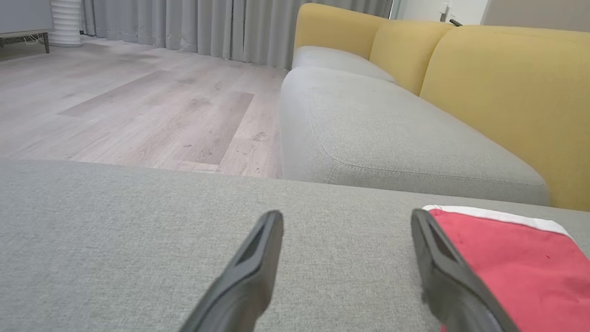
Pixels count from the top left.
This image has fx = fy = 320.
**In the actual world, the garment at <548, 298> is how far from point <465, 39>, in m?**
1.34m

**i need the depth for the garment at <548, 298>
In m, please.**
0.18m

**What's the distance to point <256, 89> from the camera position, in m?**
2.55m

**Along the viewing direction, how far away is point <459, 86>, in m?**
1.22m

**Would you say point <465, 39> or point <417, 286> is farther from the camera?**
point <465, 39>

**Let me know the depth of point <94, 53>. In m, please.**
2.79m

**is point <371, 199> behind point <428, 7> depth-wise**
no

